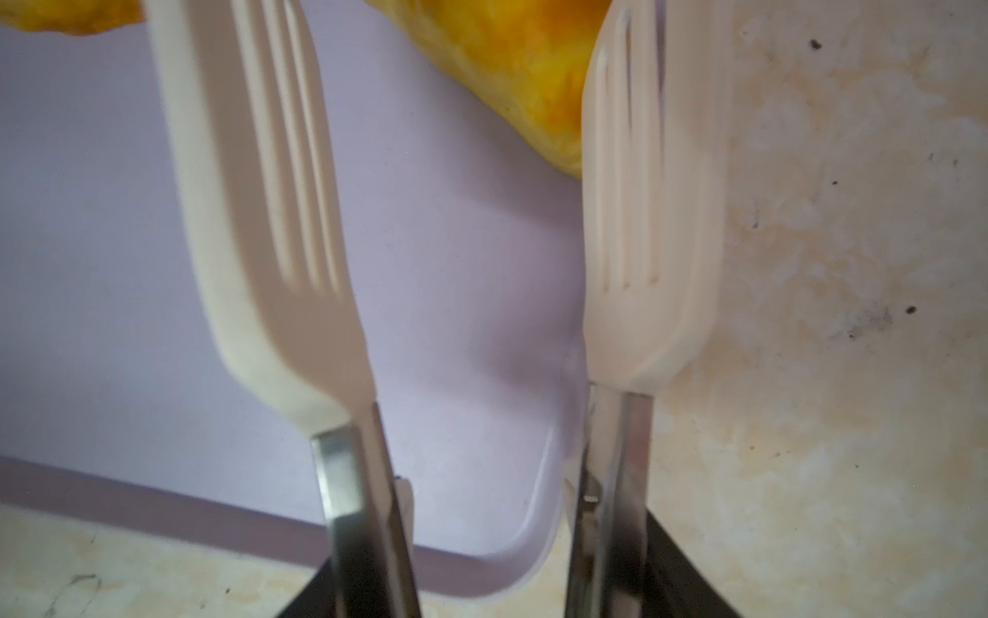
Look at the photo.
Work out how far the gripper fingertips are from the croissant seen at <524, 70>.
~11.0 cm
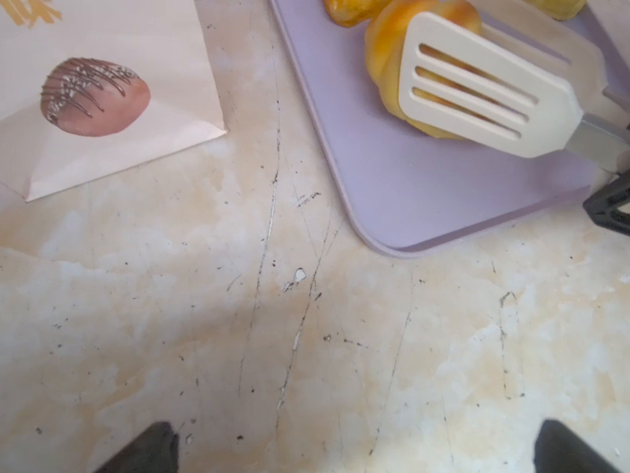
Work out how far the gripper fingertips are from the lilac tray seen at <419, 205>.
~16.0 cm
